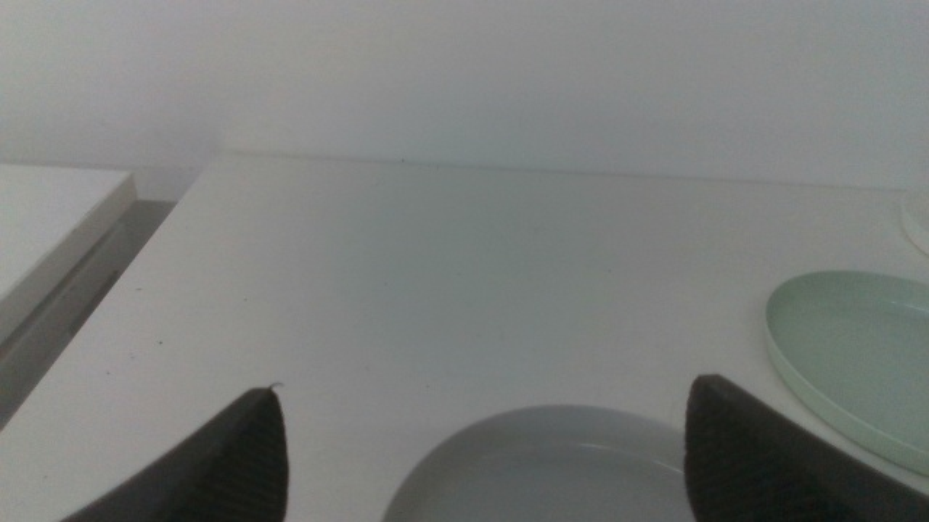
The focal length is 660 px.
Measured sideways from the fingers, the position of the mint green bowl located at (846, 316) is 25.8 centimeters to the right.
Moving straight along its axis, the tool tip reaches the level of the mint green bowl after 30.8 centimeters.
